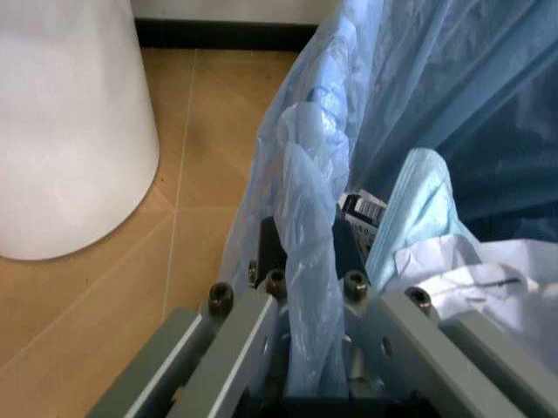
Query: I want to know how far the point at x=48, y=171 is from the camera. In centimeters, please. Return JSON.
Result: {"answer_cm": 37.6}
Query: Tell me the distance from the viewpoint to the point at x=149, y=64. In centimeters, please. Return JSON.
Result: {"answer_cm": 74.9}
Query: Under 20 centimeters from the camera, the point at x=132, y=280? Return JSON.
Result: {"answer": false}
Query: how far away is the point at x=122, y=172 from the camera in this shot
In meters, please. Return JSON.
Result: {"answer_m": 0.469}
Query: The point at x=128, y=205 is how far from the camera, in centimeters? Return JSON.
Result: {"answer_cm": 50.8}
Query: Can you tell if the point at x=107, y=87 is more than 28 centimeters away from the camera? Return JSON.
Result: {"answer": true}
